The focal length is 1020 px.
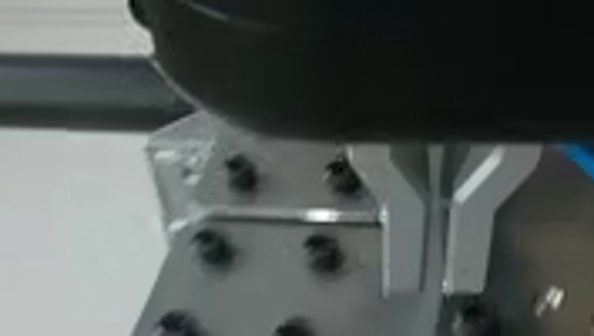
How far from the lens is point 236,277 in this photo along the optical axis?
0.857 ft

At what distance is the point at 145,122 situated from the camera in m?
0.394

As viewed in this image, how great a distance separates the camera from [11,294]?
1.263 metres

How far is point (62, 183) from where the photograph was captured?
4.637ft

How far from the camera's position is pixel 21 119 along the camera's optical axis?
1.326ft

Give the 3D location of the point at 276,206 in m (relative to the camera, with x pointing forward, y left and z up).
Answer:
(0.280, 0.006, -0.011)

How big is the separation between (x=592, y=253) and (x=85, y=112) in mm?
220

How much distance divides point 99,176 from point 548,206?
1.198m

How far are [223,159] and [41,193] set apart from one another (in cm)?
115.2

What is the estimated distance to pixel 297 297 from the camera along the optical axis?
0.253 meters

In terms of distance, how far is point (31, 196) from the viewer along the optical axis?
4.599ft

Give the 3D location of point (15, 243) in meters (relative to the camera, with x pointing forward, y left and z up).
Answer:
(1.331, 0.360, -0.098)

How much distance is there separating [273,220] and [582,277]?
8.5 cm

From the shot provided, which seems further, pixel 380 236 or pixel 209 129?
pixel 209 129

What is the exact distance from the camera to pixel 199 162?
33.0 cm

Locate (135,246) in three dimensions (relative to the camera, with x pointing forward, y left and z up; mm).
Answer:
(1293, 202, -100)

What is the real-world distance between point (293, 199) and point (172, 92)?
0.122 meters

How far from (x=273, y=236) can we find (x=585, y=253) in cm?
8.1

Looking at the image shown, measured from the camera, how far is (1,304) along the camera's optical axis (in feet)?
4.111
